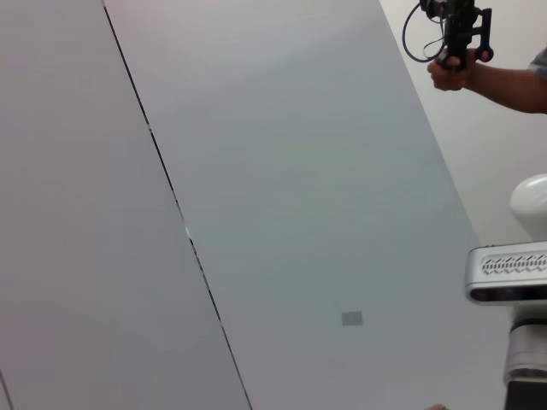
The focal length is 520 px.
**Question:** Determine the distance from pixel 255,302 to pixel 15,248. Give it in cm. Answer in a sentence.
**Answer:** The direct distance between pixel 255,302 and pixel 15,248 works out to 36 cm.

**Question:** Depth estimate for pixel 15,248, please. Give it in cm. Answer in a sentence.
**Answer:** Relative to the camera, pixel 15,248 sits at a depth of 56 cm.

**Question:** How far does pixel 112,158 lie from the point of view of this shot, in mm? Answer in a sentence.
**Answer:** The range from the camera to pixel 112,158 is 740 mm.

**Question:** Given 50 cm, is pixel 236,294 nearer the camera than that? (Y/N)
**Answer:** N

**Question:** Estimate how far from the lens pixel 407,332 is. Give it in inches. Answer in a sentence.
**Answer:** The estimated depth of pixel 407,332 from the camera is 30 in.

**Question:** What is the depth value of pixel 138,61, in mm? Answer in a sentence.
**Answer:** Relative to the camera, pixel 138,61 sits at a depth of 824 mm.

